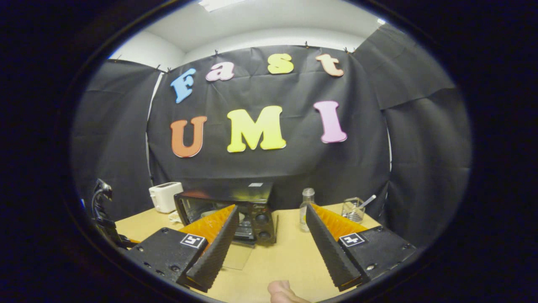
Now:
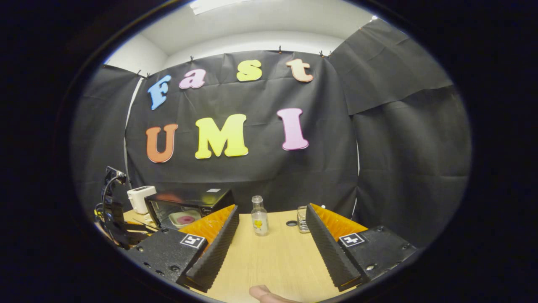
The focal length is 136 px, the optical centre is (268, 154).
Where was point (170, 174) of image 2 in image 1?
[199, 169]
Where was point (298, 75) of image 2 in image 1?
[329, 70]
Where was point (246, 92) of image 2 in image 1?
[280, 85]
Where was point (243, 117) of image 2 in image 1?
[279, 109]
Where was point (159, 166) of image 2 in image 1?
[186, 161]
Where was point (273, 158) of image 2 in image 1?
[312, 151]
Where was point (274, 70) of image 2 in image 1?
[304, 63]
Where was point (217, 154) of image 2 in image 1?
[253, 147]
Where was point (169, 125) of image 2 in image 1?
[197, 118]
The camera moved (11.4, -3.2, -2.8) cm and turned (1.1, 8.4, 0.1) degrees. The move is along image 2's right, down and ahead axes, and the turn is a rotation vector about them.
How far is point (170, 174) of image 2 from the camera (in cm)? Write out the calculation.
Match in image 1: (199, 169)
Lens distortion: too large to triangulate
Estimated depth ≈ 75.9 cm
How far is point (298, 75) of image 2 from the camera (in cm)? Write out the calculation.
Match in image 1: (329, 70)
Lens distortion: too large to triangulate
Estimated depth ≈ 87.8 cm
